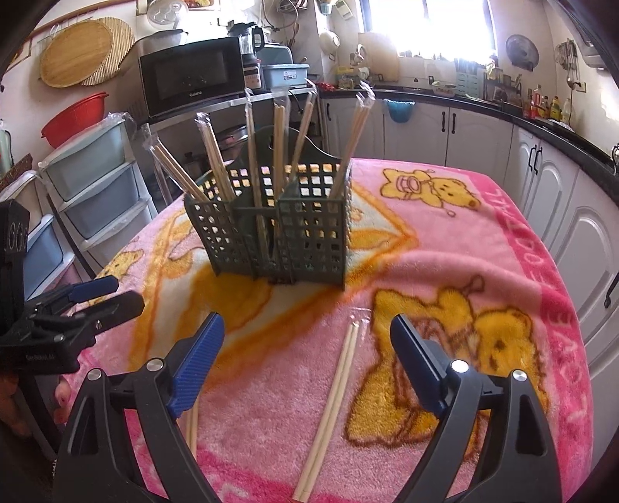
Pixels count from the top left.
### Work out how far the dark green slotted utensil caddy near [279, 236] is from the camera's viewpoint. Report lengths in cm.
23.4 cm

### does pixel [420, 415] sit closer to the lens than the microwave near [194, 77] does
Yes

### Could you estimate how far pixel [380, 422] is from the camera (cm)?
14.4 cm

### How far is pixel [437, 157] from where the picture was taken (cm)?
121.0 cm

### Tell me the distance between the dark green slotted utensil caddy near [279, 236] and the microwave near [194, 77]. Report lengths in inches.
32.1 in

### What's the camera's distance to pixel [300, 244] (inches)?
9.2 in

